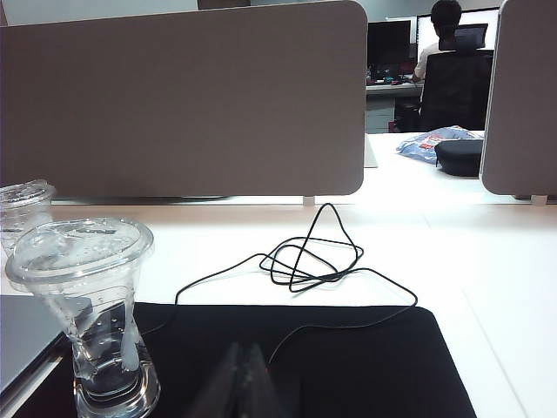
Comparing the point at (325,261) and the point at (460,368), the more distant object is the point at (325,261).
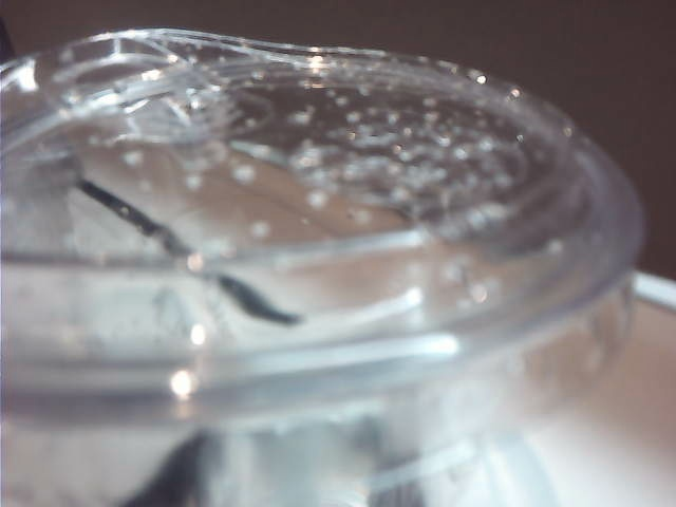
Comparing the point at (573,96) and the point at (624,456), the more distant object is the point at (573,96).
